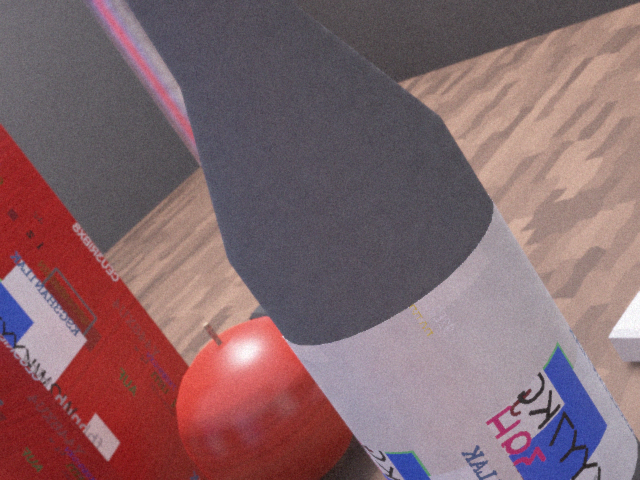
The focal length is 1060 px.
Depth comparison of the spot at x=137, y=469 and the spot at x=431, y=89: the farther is the spot at x=431, y=89.
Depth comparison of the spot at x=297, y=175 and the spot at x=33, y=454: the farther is the spot at x=33, y=454.
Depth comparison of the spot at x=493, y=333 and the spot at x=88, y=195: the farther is the spot at x=88, y=195.
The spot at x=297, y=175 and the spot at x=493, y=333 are 5.7 centimeters apart.
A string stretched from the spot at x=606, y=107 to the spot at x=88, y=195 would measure 52.2 centimeters.
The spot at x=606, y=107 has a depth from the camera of 57.1 centimeters.
